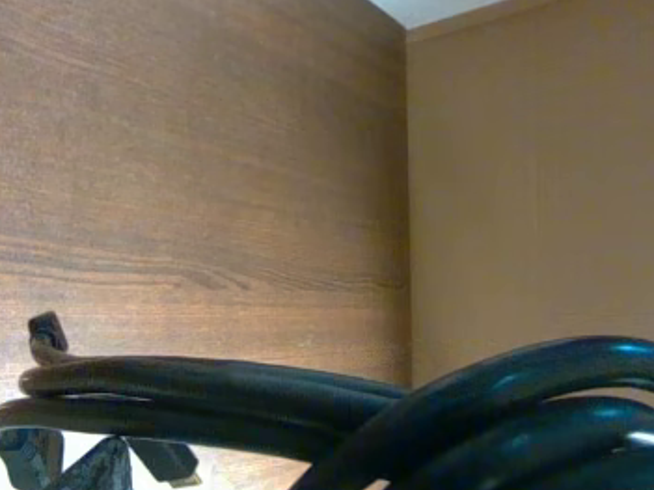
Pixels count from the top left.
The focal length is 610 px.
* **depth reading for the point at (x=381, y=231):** 0.88 m
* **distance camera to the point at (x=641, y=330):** 0.77 m
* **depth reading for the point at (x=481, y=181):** 0.91 m
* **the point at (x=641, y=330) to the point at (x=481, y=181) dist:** 0.29 m
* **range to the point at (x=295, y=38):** 0.74 m
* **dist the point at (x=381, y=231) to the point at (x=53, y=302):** 0.52 m
